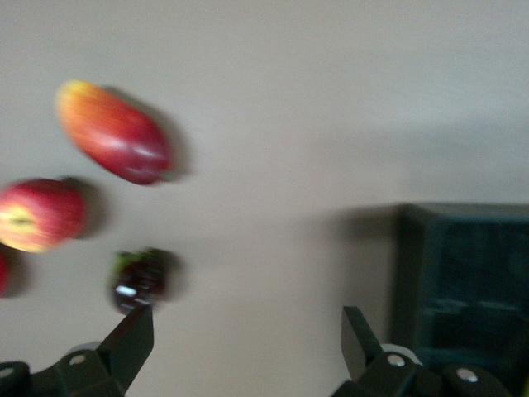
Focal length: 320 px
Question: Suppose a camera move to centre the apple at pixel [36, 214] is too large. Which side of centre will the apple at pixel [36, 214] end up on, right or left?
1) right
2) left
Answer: 1) right

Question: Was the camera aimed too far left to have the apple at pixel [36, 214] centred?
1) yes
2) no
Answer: 2) no

